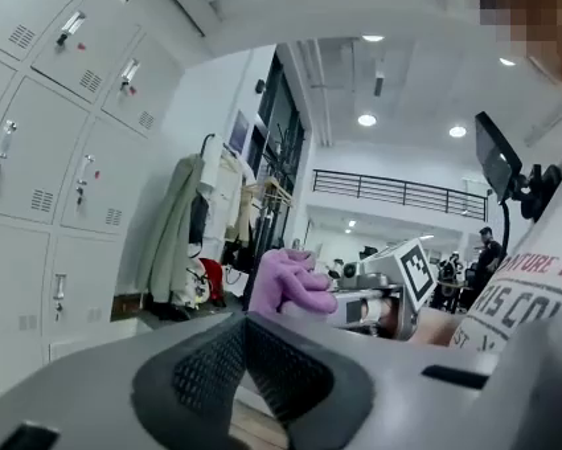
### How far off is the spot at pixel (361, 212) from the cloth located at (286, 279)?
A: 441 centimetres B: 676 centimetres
B: 676 centimetres

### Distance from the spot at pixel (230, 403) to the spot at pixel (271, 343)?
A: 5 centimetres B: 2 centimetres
A: 5 centimetres

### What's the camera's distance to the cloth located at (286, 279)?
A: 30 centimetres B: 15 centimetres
B: 15 centimetres

